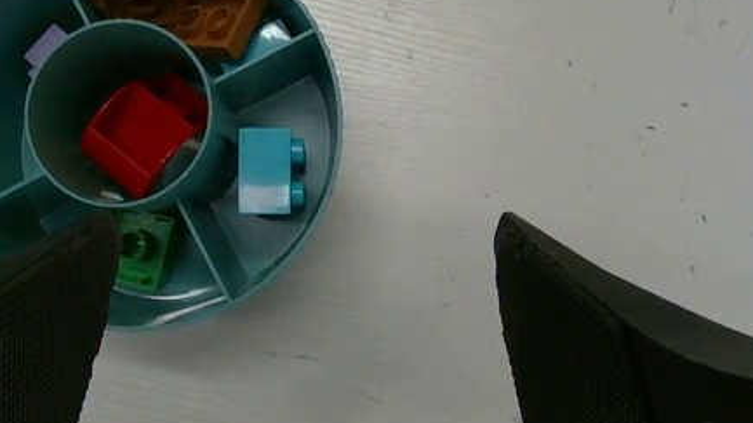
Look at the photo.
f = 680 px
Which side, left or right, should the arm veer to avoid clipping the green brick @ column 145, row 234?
right

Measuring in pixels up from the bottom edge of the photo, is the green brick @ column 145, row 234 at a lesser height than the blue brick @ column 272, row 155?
yes

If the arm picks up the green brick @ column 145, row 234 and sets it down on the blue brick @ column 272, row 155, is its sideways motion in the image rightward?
yes

